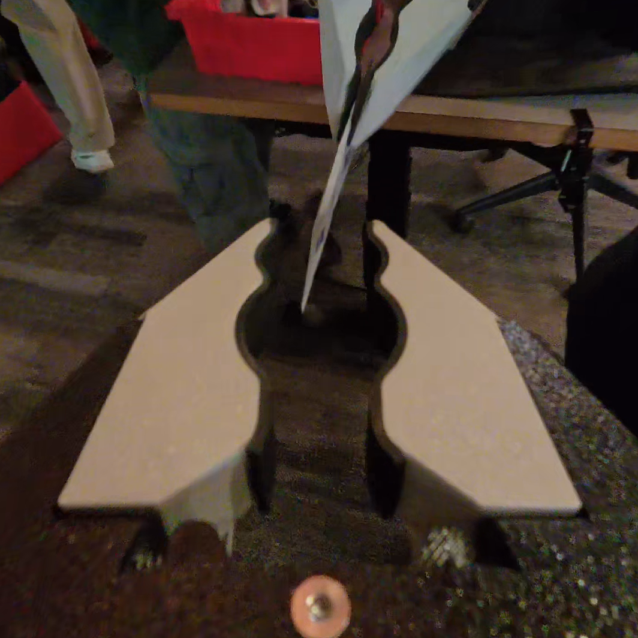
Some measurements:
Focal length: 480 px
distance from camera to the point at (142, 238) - 162 centimeters
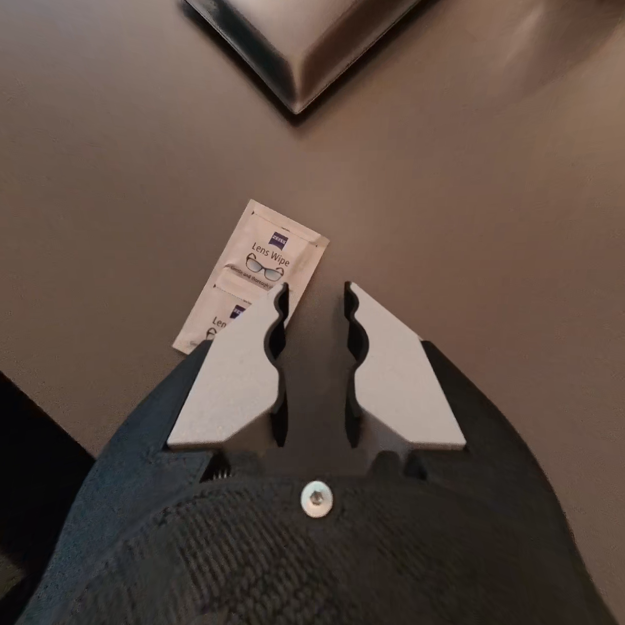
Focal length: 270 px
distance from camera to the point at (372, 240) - 17 centimeters
